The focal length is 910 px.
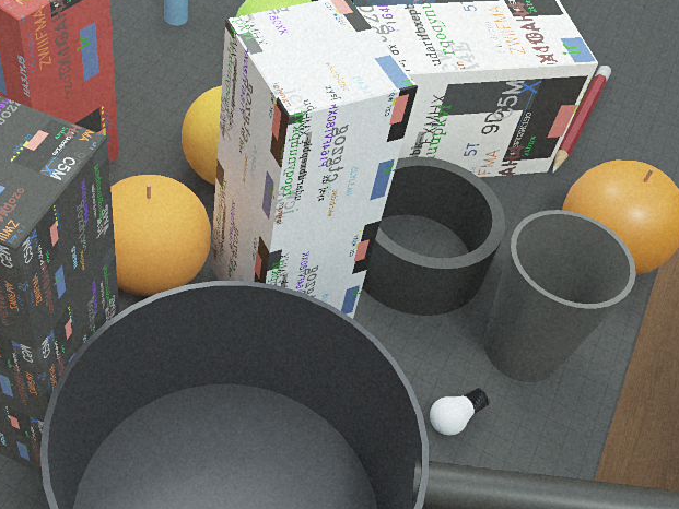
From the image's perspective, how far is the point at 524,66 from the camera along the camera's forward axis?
583 mm

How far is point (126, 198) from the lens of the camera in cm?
51.3

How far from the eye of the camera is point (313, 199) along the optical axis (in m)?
0.446

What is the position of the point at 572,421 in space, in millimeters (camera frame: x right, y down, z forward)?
(136, 98, 543)

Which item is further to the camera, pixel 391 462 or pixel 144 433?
pixel 144 433

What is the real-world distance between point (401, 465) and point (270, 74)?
0.640 feet

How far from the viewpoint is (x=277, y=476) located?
48.7 cm

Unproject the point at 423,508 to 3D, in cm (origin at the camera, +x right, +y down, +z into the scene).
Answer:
(3.7, 11.2, 40.2)

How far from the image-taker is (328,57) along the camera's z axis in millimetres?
421

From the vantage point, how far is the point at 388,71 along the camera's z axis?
1.379 ft

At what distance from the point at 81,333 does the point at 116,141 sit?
0.227 m

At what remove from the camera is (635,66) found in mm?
770

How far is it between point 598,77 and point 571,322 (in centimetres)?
31.4

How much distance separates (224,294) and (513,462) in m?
0.194

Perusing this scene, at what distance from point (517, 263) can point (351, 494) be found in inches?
5.96

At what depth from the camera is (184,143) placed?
23.23 inches

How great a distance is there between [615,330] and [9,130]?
1.305 feet

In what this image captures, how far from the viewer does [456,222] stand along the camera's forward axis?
616mm

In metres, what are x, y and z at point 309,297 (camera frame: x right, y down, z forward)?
(-0.015, 0.021, 0.452)
